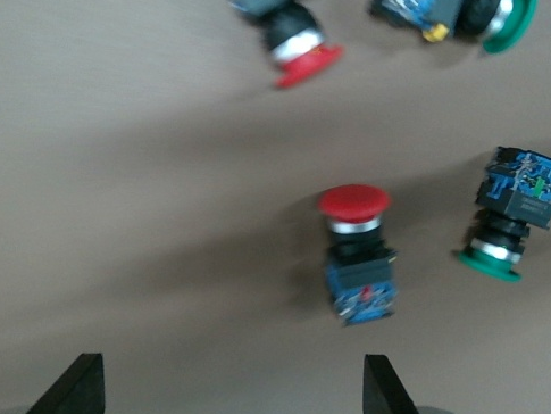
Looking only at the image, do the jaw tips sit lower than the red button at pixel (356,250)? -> Yes.
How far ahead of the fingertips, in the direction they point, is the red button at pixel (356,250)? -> In the pointing direction, the distance still to close between the jaws and the red button at pixel (356,250) is 9.3 centimetres.
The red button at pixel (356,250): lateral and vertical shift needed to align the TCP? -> The in-plane displacement between the gripper axis and the red button at pixel (356,250) amounts to 6.4 centimetres right and 2.3 centimetres up.
